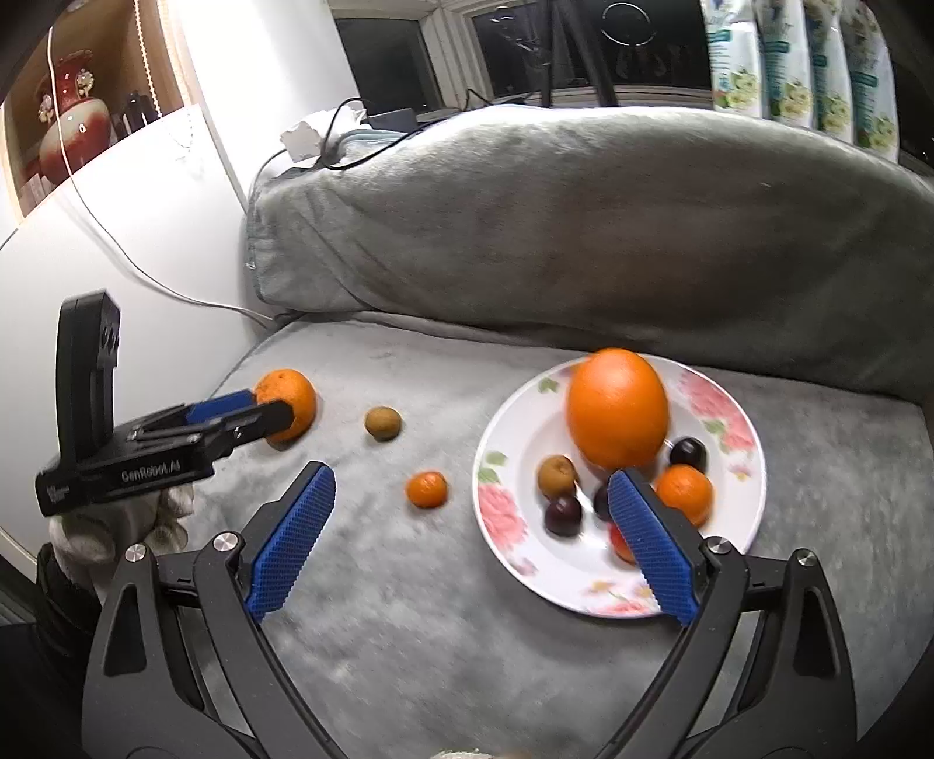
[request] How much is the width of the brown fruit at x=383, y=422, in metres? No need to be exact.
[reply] around 0.03 m
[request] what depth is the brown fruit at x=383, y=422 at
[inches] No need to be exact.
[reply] around 11 in
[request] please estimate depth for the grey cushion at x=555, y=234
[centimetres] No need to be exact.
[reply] around 24 cm
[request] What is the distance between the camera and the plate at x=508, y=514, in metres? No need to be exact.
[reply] around 0.19 m
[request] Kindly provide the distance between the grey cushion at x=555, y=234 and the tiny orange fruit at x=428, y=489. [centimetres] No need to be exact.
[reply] around 20 cm
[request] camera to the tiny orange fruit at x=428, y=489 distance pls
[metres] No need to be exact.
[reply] around 0.23 m
